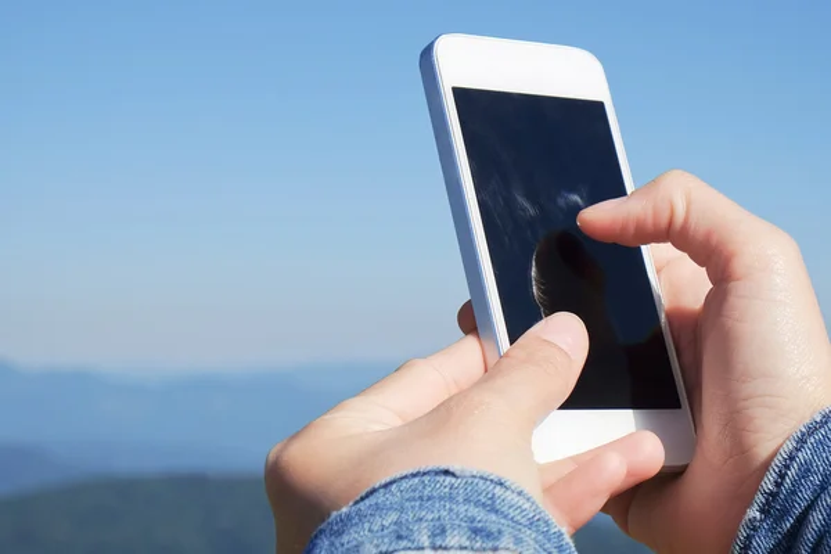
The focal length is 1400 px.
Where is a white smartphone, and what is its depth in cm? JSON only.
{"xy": [538, 243], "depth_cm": 38.6}
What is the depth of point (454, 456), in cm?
29.8
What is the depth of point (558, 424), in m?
0.364
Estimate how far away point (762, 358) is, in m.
0.377
